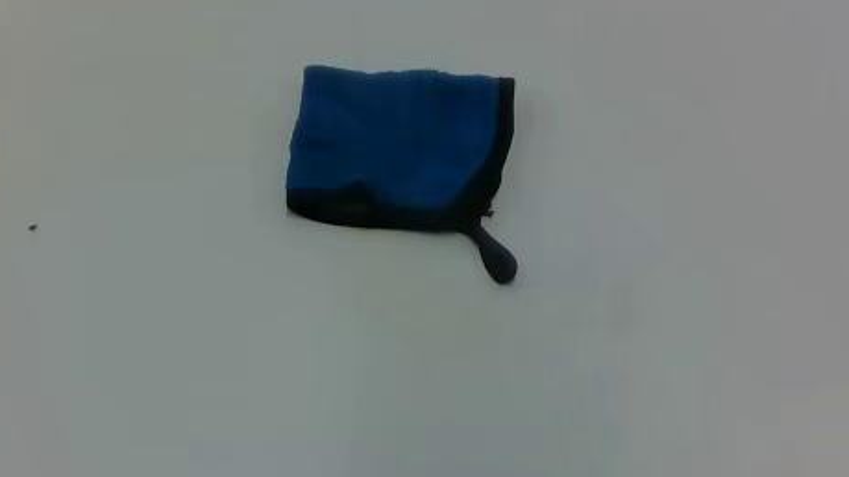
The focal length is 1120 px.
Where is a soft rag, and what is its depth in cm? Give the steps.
Pixel: (400, 146)
Edge pixels: (289, 160), (499, 180)
Size in the image = sqrt((499 - 289)^2 + (180 - 160)^2) = 211 px
True size: about 11.2 cm
Depth = focal length * true size / size in the image = 1120 * 11.2 / 211 = 59.5 cm
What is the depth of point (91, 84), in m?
0.650
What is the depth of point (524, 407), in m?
0.536
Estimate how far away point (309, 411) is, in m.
0.536
